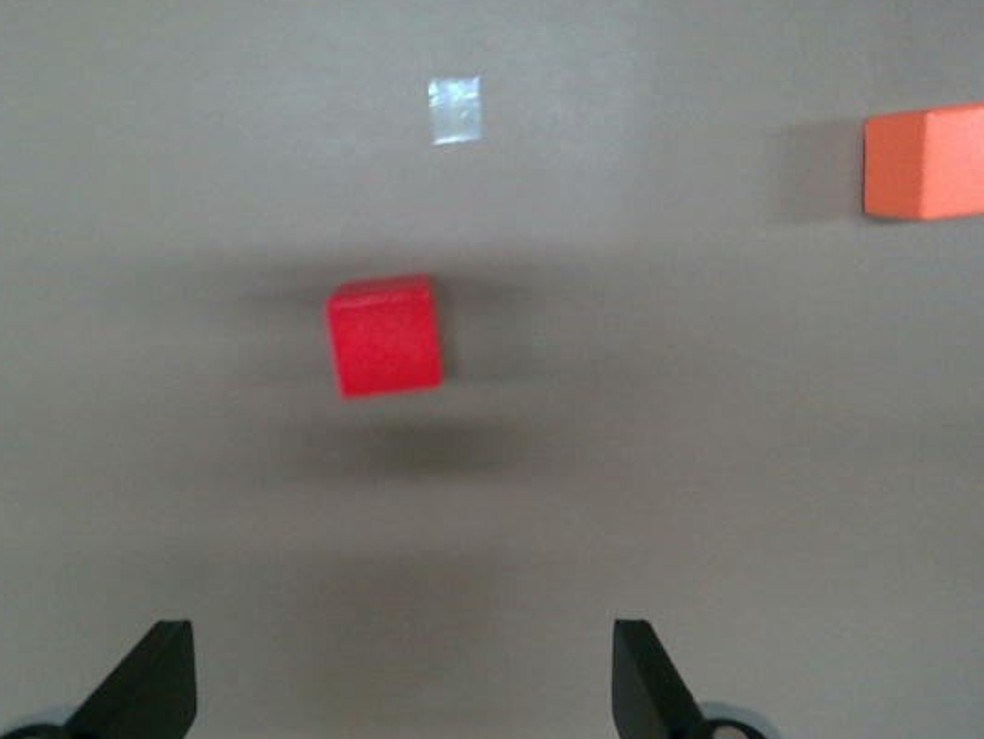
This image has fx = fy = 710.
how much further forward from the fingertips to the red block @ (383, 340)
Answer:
0.173 meters more.
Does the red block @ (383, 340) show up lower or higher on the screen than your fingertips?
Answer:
In the frame, the red block @ (383, 340) appears higher than the fingertips.
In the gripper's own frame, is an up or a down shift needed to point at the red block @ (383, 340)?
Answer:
The gripper should go up.
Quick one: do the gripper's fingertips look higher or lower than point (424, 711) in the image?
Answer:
In the image, the gripper's fingertips appear higher than point (424, 711).
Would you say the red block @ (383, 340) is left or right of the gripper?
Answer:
Confirmed: left.
